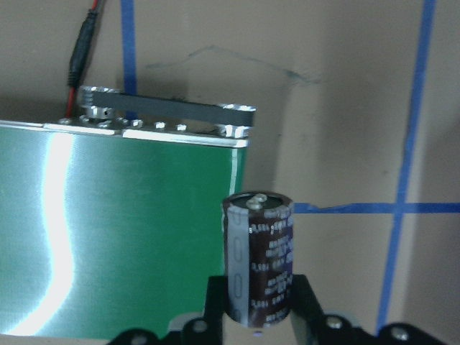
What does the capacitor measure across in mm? Roughly 28 mm
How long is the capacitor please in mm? Roughly 56 mm
